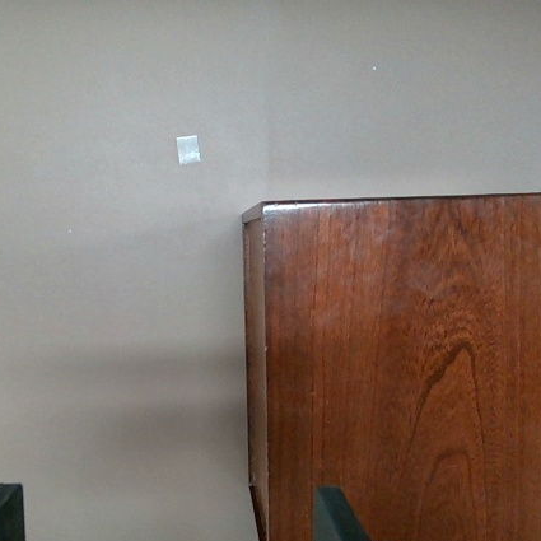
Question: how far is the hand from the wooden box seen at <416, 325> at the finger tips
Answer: 28.9 cm

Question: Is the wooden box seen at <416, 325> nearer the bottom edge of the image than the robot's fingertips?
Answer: no

